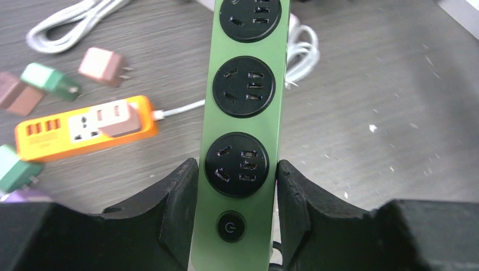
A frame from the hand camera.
(1) Which is physically smaller: the orange power strip @ 65,135, or the round power button @ 231,226?
Solution: The round power button
(2) Which direction, right or left, gets the orange power strip @ 65,135 over to the round power button @ 231,226?
Solution: Right
(3) Find the green power strip @ 231,242 in the image. Is the orange power strip @ 65,135 to the right or left of it?
Solution: Left
(4) To get the orange power strip @ 65,135 over to the green power strip @ 231,242, would it have to move closer to the camera or farther from the camera?
Solution: Closer
(5) For reaching the round power button @ 231,226, does the orange power strip @ 65,135 go up or down in the picture?
Solution: Down
(6) On screen, is the orange power strip @ 65,135 positioned down or up compared with the green power strip @ 231,242?
Solution: Up
(7) If the robot picked up the round power button @ 231,226 and set it down at the orange power strip @ 65,135, would the object move farther from the camera or closer to the camera?
Solution: Farther
